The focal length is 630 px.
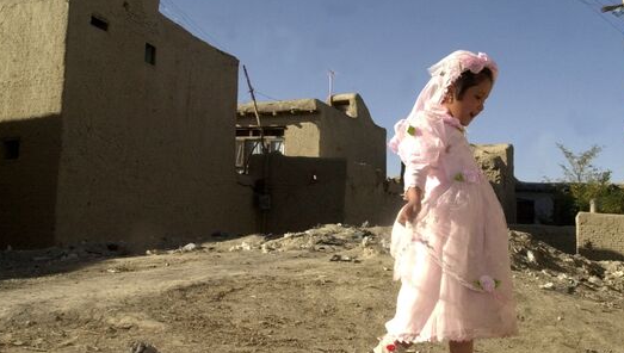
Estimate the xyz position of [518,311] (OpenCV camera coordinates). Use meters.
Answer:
(1.36, 0.90, 4.15)

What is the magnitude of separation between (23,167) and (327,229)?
4.12 meters

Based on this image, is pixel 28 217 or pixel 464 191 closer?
pixel 464 191

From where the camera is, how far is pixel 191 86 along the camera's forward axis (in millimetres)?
11015

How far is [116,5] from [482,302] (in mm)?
8186

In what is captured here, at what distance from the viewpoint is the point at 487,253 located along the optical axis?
237 centimetres

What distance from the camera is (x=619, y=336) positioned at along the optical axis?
13.0ft

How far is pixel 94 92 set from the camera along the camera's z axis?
8.58 meters

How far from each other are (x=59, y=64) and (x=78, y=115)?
681 millimetres

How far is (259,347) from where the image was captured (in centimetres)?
299

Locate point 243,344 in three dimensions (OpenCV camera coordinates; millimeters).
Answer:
(-328, 808, 3022)

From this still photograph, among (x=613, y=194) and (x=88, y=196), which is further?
(x=613, y=194)

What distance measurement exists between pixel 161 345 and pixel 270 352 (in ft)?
1.65

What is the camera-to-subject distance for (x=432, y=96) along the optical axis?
267cm

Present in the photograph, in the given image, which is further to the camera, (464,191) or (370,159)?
(370,159)

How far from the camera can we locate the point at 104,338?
2.95 meters

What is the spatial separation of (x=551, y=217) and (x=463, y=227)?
2316cm

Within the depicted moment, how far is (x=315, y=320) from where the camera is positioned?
3597mm

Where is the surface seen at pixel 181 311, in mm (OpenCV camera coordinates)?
(-725, 754, 3491)

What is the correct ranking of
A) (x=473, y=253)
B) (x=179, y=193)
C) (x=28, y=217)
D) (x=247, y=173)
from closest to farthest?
(x=473, y=253) < (x=28, y=217) < (x=179, y=193) < (x=247, y=173)

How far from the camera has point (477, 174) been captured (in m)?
2.49

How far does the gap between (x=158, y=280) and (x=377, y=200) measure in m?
10.3

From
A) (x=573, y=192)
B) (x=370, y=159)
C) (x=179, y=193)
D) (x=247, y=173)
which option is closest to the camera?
(x=179, y=193)
